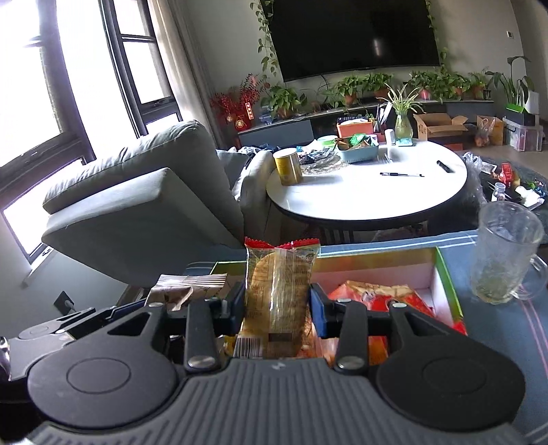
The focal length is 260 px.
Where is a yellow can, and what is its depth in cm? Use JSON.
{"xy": [286, 158], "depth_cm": 77.1}
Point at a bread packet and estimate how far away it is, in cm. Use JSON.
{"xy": [278, 272], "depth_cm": 12.7}
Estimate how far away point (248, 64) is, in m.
1.84
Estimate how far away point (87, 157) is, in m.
0.98
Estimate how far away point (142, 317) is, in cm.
7.7
